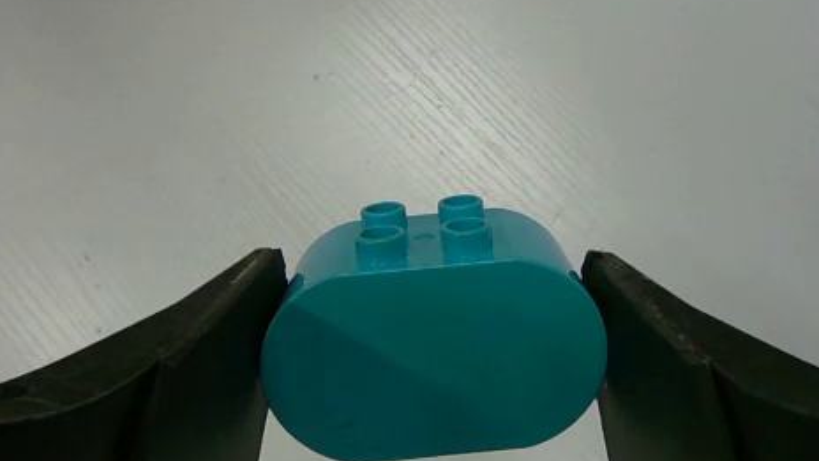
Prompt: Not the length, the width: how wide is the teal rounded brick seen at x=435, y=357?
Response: About 6.0 cm, judging by the image.

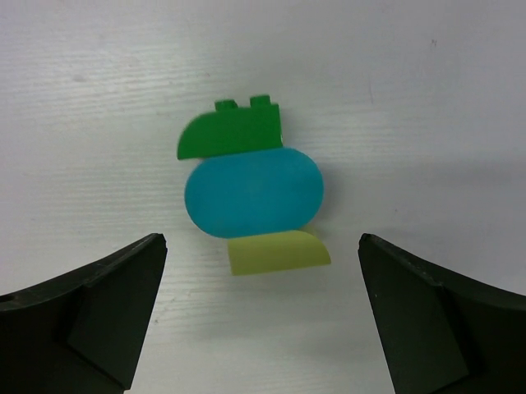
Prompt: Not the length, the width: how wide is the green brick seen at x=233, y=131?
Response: About 2.3 cm, judging by the image.

